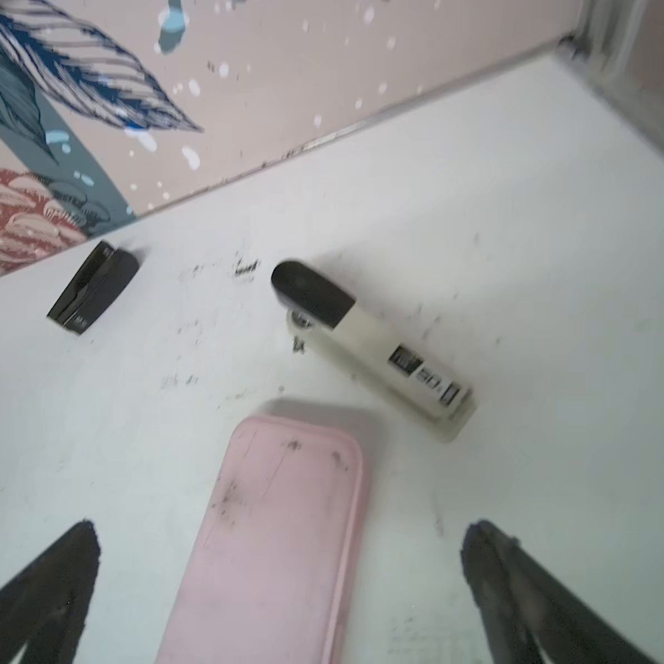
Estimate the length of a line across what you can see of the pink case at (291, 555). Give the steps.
True span ≈ 9.0 cm
Endpoints: (197, 535), (352, 569)
Span in pixels = √((352 − 197)² + (569 − 535)²) = 159 px
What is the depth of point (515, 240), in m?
0.279
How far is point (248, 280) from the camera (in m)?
0.357
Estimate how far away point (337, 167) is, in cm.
39.6
